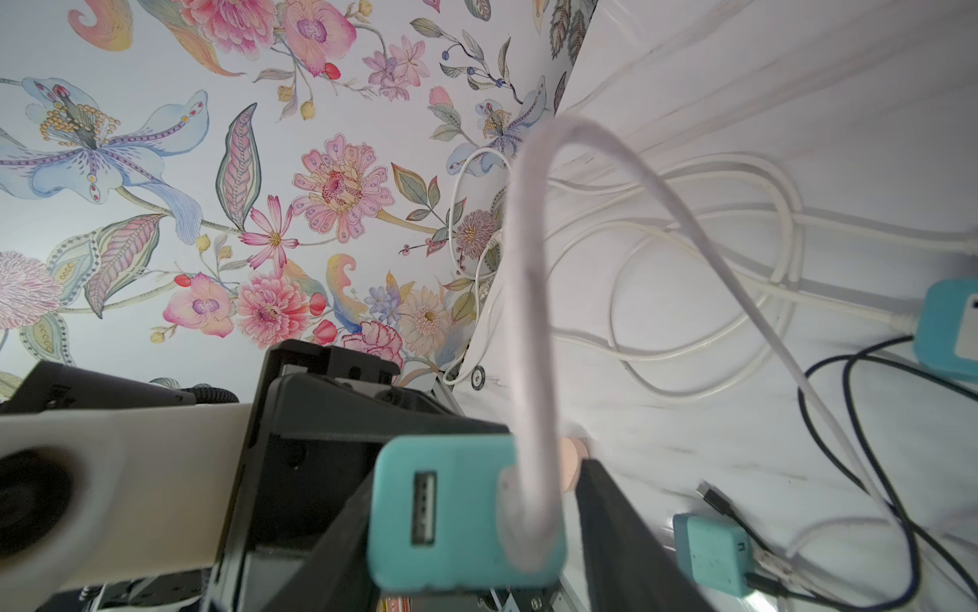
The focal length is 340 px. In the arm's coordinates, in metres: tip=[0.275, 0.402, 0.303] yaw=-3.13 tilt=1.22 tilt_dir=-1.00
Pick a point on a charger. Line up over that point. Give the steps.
Charger: at (450, 519)
Where the gripper would land: (816, 484)
Offset right in the image ≈ 0.017 m (measured in the arm's xy plane; from this camera angle, the point appears left of the landing spot)
Offset up in the image ≈ -0.005 m
Image right, in the arm's axes = (cos(yaw), sin(yaw)) = (cos(-3.13), sin(-3.13)) = (-1.000, -0.012)
Image up, in the arm's axes = (-sin(yaw), cos(yaw)) = (0.012, -1.000)
Move = offset right × image right + offset up × image up = 0.017 × (-1.000, -0.012) + (-0.005) × (0.012, -1.000) = (-0.017, 0.005) m
Goal = tip + move = (0.275, 0.402) + (-0.017, 0.005) = (0.258, 0.407) m
Distance to move = √((-0.017)² + 0.005²) = 0.018 m
Lined up before moving (within 0.02 m)? 0.018 < 0.02, so yes
